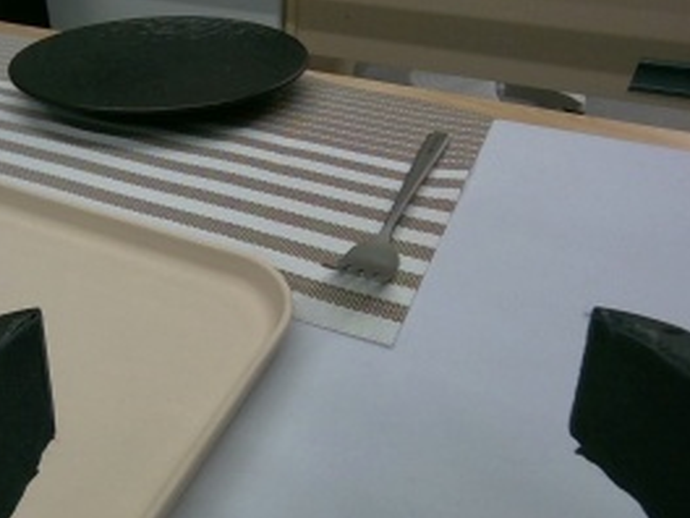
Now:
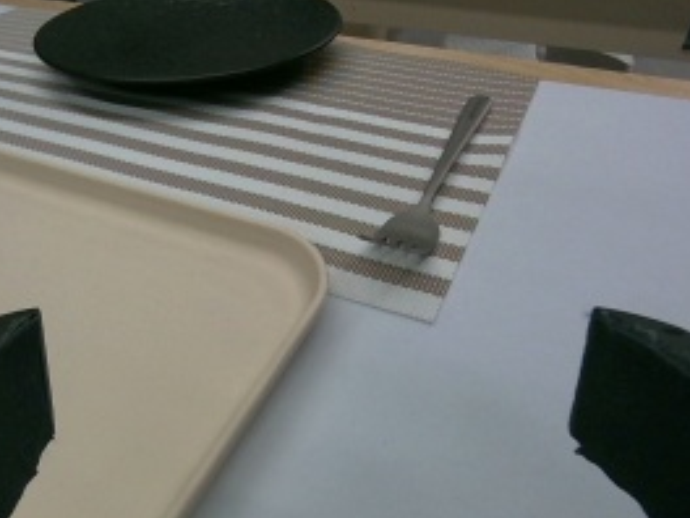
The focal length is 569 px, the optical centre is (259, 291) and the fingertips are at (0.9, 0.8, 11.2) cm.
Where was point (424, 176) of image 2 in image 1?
[385, 208]
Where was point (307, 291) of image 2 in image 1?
[272, 315]
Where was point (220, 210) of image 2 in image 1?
[188, 236]
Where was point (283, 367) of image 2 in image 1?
[249, 388]
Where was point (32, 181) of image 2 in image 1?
[5, 206]
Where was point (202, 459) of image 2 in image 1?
[171, 474]
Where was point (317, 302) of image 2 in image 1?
[282, 325]
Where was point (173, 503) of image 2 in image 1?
out of view
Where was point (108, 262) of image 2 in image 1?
[78, 286]
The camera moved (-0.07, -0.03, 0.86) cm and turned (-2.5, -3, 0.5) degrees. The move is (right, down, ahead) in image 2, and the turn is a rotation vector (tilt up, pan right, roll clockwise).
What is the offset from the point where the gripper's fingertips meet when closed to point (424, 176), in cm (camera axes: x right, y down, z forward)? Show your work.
Match in image 1: (385, 208)
Lens distortion: small
Corrected for the turn = (385, 208) rotated by (2.5, 3, -0.5) degrees = (417, 180)
Parallax in x = 417 - 424 = -7 px, too small to triangulate
Depth by eye: about 27.0 cm
Right of the camera = (x - centre x) * depth / focal length = (424 - 259) * 27.0 / 569 = 7.8 cm
Down from the camera = (y - centre y) * depth / focal length = (176 - 291) * 27.0 / 569 = -5.5 cm
Offset = (right, down, depth) - fingertips = (7.8, -5.5, 27.0) - (0.9, 0.8, 11.2) = (6.9, -6.3, 15.8) cm
Between the fingers? no
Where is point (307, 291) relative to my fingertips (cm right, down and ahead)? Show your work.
Match in image 1: (272, 315)
Lens distortion: small
Corrected for the turn = (272, 315) rotated by (2.5, 3, -0.5) degrees = (302, 290)
Parallax in x = 302 - 307 = -5 px, too small to triangulate
Depth by eye: about 20.2 cm
Right of the camera = (x - centre x) * depth / focal length = (307 - 259) * 20.2 / 569 = 1.7 cm
Down from the camera = (y - centre y) * depth / focal length = (291 - 291) * 20.2 / 569 = 0.0 cm
Offset = (right, down, depth) - fingertips = (1.7, 0.0, 20.2) - (0.9, 0.8, 11.2) = (0.8, -0.8, 9.0) cm
Between the fingers? no
